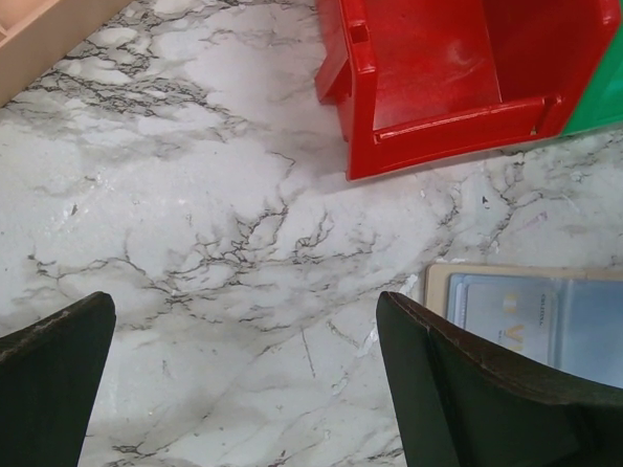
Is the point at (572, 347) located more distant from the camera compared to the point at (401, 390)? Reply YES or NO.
YES.

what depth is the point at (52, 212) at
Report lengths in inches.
9.5in.

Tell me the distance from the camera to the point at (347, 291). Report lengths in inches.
10.6in.

